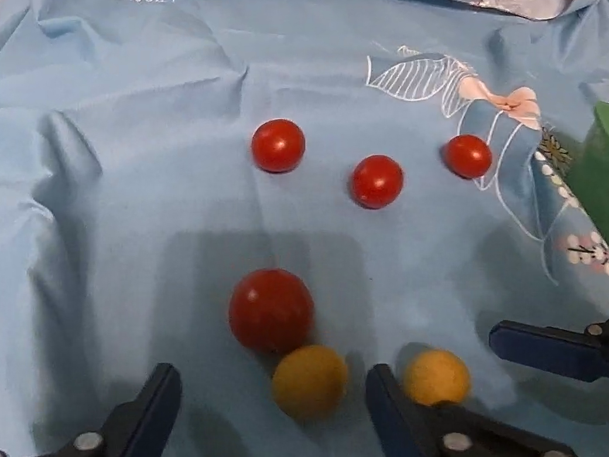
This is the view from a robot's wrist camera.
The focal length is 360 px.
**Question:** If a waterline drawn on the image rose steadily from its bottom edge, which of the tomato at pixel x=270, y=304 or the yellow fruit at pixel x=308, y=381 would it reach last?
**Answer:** the tomato

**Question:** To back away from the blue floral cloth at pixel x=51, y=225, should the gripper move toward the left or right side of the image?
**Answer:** right

